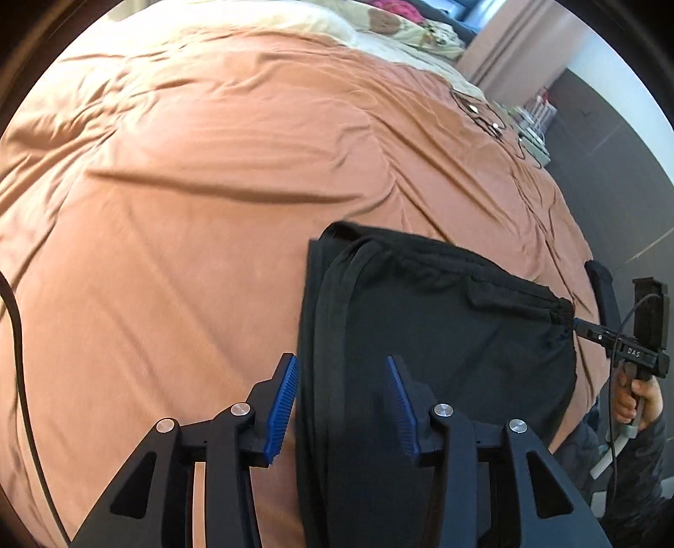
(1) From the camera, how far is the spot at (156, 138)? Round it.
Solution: 20 cm
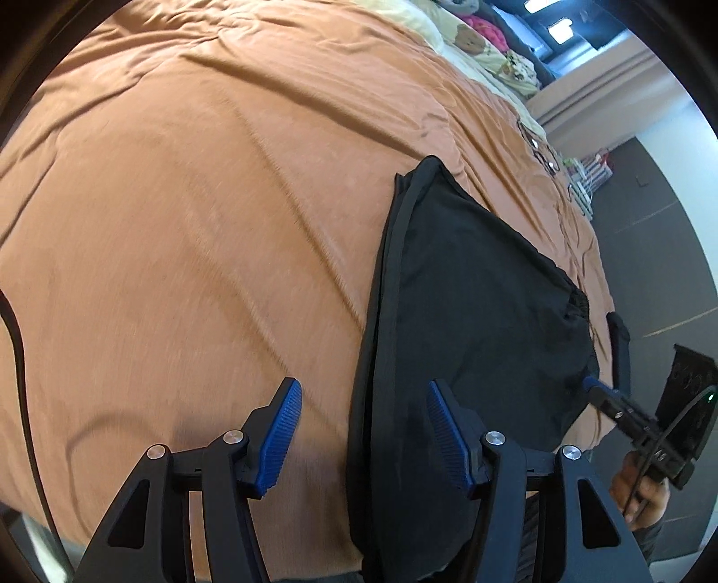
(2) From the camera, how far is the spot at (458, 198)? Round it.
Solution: 24 cm
